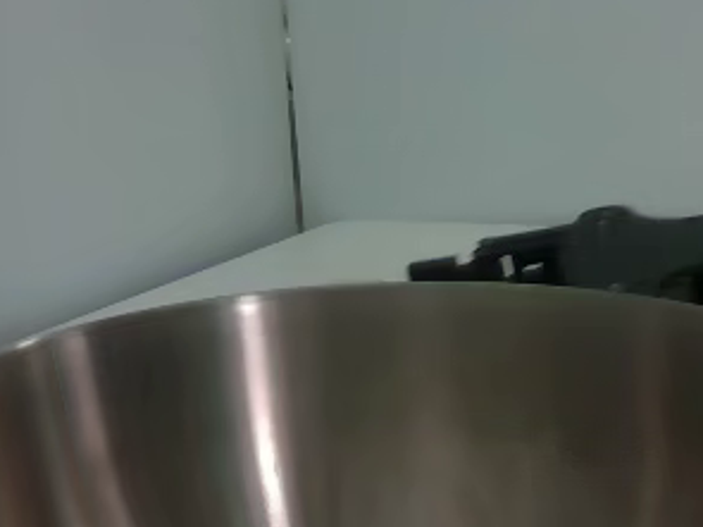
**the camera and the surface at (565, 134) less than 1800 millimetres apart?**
Yes

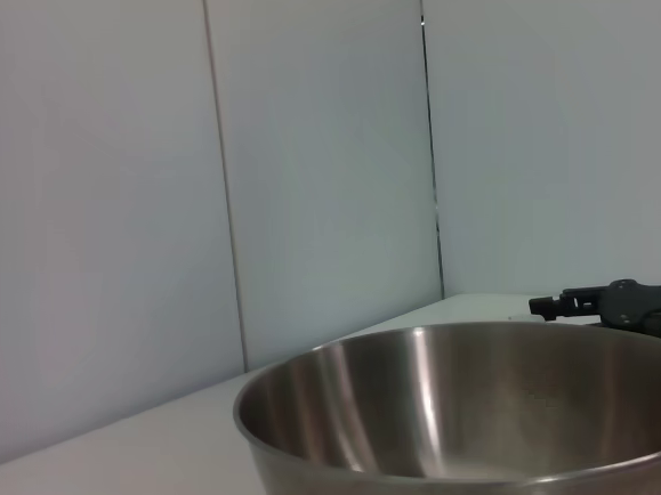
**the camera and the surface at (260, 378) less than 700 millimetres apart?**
Yes

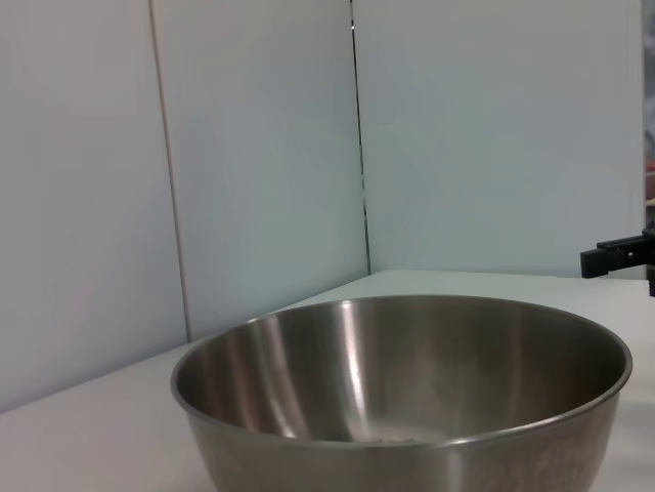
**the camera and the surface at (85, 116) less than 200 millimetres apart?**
No

